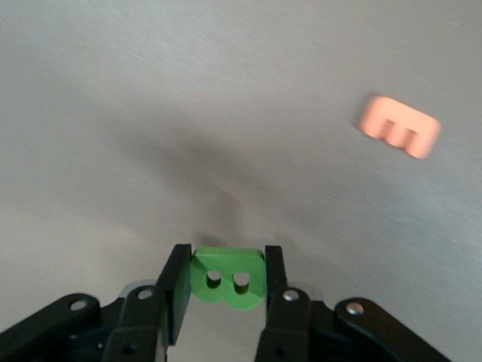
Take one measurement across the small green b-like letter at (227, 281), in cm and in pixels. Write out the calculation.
Physical size ≈ 2.3 cm
Edges: (227, 248), (227, 303)
Size in pixels = 303 − 248 = 55 px
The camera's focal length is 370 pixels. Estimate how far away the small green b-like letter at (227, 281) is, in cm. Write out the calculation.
Depth = focal length × physical size ÷ size in pixels = 370 × 2.3 ÷ 55 = 15.5 cm
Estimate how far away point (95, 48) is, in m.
0.171
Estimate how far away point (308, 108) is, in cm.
17.8
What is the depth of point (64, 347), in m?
0.101
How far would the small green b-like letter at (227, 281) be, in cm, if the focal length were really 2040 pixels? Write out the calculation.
Depth = focal length × physical size ÷ size in pixels = 2040 × 2.3 ÷ 55 = 85.3 cm
